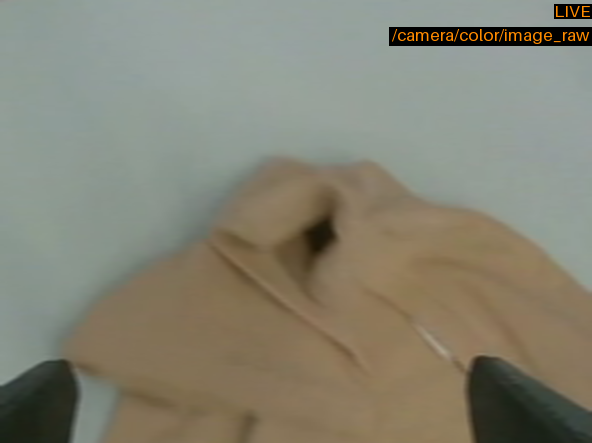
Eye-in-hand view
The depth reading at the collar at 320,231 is 43.8 cm.
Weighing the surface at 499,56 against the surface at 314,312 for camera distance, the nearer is the surface at 314,312.
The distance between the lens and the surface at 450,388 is 42.6 cm.
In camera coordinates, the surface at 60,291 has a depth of 42.3 cm.
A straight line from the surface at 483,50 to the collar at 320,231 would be 17.8 cm long.
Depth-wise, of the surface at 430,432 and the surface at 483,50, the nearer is the surface at 430,432.
